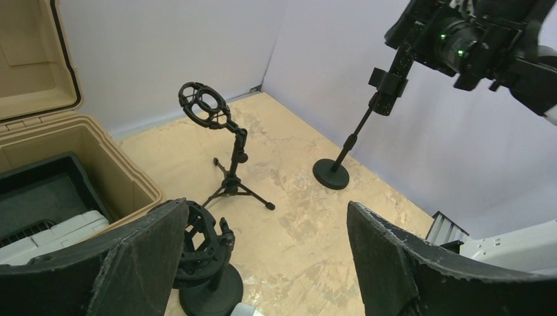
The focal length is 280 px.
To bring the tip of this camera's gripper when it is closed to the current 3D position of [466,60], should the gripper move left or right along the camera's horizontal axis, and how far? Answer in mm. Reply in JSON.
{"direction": "right", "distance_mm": 241}

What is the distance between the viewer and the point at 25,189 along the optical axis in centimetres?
43.5

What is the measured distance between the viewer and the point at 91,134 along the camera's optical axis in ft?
1.49

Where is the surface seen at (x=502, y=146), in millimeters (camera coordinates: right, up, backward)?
(530, 34, -673)

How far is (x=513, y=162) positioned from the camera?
26.40 inches

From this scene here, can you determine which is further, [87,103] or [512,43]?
[87,103]

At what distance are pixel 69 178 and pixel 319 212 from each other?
20.35 inches

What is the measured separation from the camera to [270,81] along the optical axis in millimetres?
1045

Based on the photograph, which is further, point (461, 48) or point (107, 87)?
point (107, 87)

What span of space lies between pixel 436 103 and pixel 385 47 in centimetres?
20.1

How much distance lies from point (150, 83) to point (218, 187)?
11.83 inches

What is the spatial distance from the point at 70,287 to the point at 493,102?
2.683ft

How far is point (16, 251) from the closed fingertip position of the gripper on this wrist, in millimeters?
347

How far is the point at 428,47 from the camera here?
0.43m

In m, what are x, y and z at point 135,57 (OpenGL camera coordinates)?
(-0.320, 0.223, -0.608)

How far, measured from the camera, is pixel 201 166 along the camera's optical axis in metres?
0.69

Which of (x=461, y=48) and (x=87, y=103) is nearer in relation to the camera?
(x=461, y=48)

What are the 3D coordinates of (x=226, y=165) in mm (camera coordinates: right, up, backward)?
(-143, -13, -724)

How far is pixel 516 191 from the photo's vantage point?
27.13 inches

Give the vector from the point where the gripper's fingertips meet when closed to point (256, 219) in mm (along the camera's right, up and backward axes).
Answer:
(-51, -108, -484)

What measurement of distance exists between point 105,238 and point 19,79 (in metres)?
0.48

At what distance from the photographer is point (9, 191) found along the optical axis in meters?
0.42

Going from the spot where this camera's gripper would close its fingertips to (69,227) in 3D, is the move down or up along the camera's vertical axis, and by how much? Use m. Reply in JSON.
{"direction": "down", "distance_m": 0.061}

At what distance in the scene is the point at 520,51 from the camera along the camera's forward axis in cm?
32.3

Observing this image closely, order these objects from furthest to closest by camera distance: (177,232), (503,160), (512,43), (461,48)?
(503,160)
(461,48)
(512,43)
(177,232)

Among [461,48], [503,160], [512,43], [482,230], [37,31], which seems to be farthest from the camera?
[482,230]

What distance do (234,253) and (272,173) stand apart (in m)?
0.26
